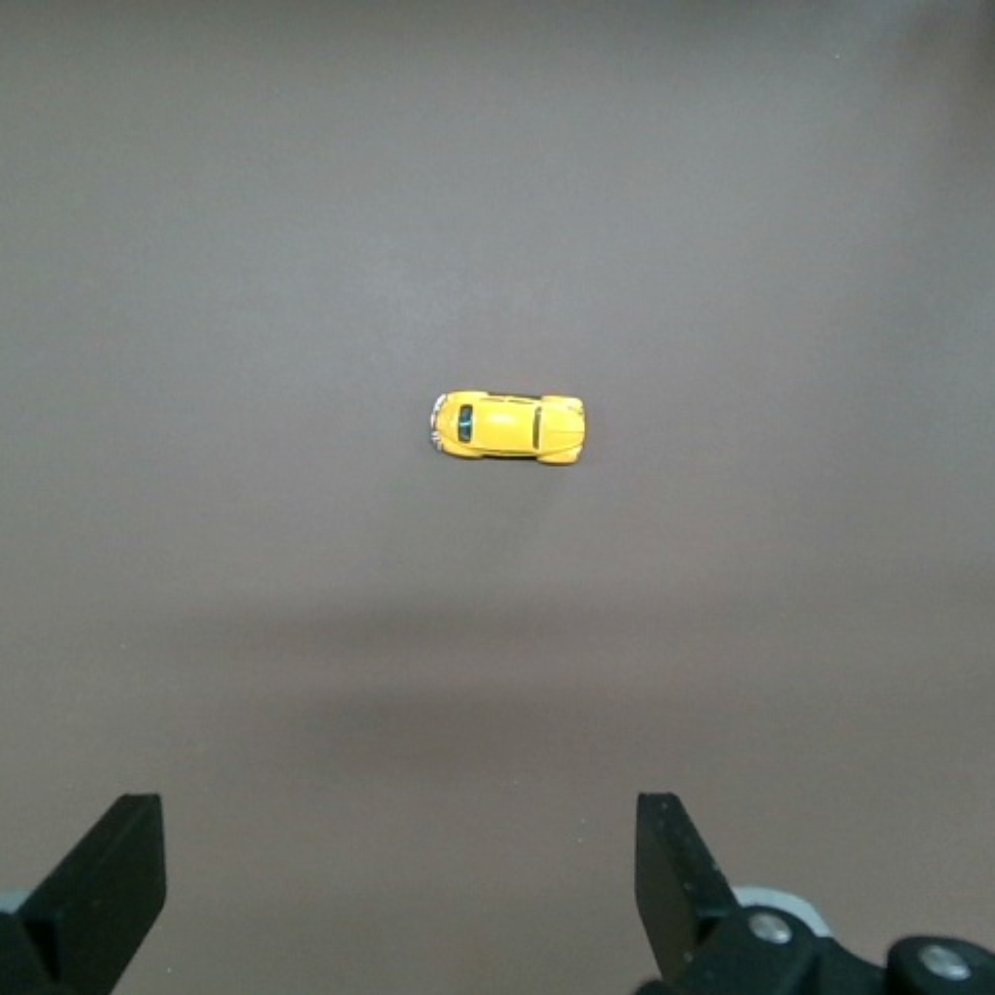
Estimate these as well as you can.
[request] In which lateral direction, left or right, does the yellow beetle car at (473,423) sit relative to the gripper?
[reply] right
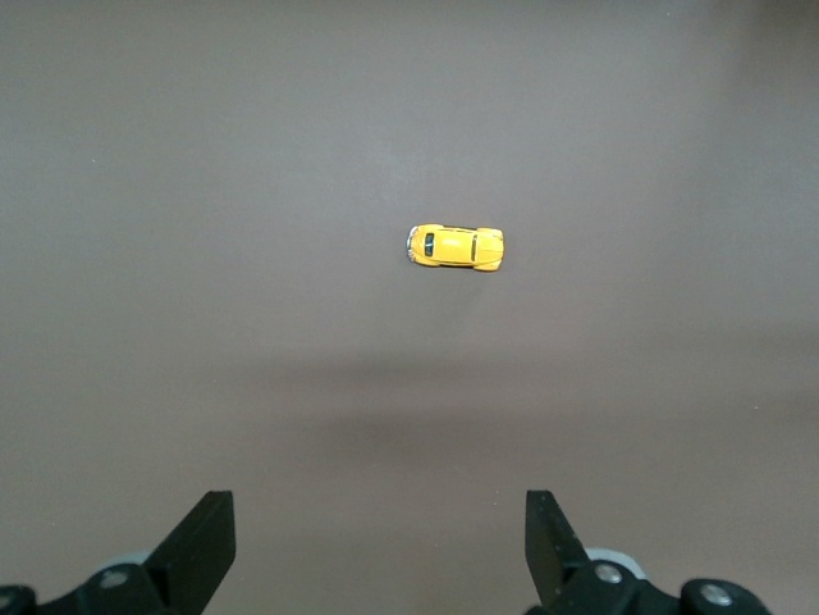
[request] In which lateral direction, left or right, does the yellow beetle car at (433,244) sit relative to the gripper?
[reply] right
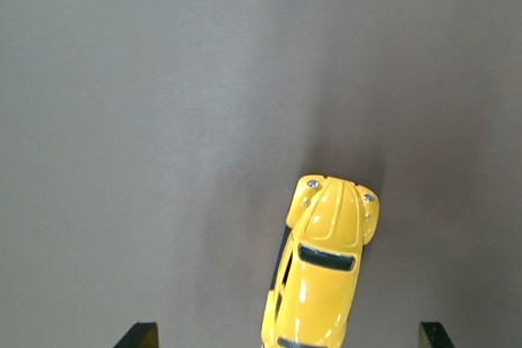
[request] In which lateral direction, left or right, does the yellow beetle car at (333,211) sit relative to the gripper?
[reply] right
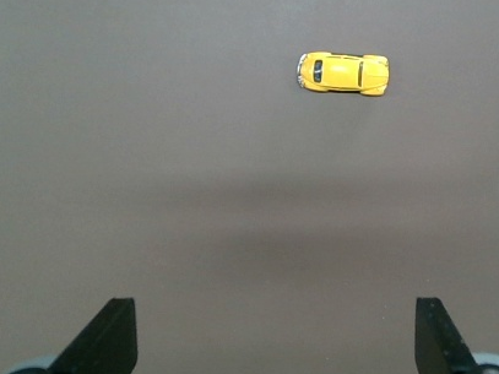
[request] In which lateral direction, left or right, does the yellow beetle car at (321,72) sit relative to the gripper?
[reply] right
